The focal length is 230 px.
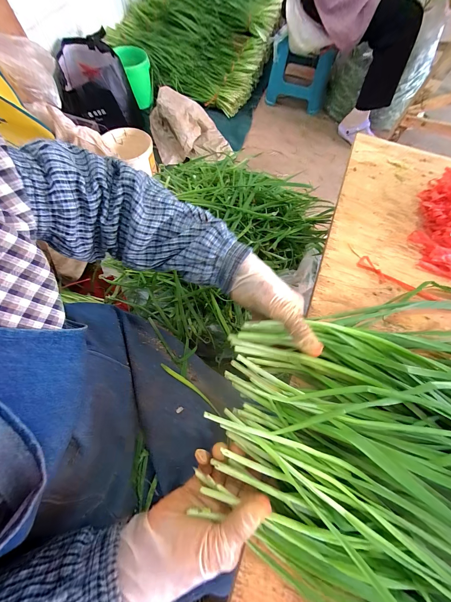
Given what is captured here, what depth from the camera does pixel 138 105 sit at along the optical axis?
1.10 m

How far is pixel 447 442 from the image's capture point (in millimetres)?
208

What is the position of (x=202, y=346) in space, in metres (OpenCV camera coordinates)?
(-0.049, 0.096, 0.483)

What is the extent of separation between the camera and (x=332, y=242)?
348mm

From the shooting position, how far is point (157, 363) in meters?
0.35

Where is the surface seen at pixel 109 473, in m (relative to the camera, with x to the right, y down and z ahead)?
(-0.145, 0.216, 0.285)

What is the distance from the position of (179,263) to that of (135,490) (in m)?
0.31

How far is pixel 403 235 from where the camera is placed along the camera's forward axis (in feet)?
1.17

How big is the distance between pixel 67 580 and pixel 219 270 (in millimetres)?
294

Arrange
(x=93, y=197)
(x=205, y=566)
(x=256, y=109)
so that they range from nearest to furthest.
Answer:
(x=205, y=566), (x=93, y=197), (x=256, y=109)

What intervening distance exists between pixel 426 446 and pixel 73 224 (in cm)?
40.0

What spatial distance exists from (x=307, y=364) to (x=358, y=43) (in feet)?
4.46

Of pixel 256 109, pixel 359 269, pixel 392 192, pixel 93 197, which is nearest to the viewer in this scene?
pixel 93 197

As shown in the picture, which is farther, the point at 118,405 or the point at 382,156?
the point at 382,156

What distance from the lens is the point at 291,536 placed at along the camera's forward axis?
19.8 centimetres

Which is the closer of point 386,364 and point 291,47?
point 386,364

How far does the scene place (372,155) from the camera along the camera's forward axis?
41.8 cm

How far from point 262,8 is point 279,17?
4.09 inches

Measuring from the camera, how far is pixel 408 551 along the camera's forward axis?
0.18 metres

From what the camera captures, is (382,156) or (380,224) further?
(382,156)

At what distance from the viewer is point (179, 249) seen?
261mm

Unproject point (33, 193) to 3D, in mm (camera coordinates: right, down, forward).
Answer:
(-169, -94, 200)

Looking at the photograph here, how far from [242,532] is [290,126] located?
148.8 centimetres
